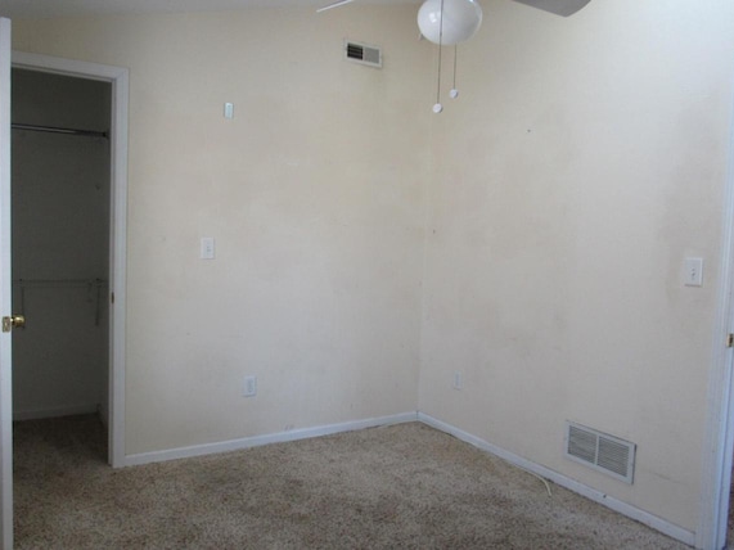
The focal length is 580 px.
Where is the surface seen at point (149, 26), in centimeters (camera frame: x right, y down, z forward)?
(-110, -126, 290)

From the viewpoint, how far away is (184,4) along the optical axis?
9.27 ft

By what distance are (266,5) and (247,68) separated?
1.13 feet

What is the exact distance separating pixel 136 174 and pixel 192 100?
0.49m

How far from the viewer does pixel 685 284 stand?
245 cm

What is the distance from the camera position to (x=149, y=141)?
2933 mm

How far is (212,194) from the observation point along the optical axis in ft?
10.2

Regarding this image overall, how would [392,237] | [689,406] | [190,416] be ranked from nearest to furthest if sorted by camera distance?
[689,406] → [190,416] → [392,237]

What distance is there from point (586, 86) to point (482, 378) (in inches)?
65.9

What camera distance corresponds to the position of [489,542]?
2.38 m

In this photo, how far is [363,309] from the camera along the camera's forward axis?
12.0 feet

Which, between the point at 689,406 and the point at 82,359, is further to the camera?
the point at 82,359

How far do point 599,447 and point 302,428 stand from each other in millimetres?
1679

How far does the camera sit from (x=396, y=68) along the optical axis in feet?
12.0

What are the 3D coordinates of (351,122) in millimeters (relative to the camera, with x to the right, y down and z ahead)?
(-95, -932, 3538)

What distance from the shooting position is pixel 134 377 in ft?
9.81

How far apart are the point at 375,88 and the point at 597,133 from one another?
1.40m

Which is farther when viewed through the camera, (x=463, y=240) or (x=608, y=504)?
(x=463, y=240)

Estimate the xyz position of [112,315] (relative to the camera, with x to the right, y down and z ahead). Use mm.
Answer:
(-1310, 208, 2941)

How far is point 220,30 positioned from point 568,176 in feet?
6.47

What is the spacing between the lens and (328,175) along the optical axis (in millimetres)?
3479

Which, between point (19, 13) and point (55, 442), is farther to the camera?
point (55, 442)

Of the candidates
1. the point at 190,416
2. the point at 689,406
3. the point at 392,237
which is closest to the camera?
the point at 689,406
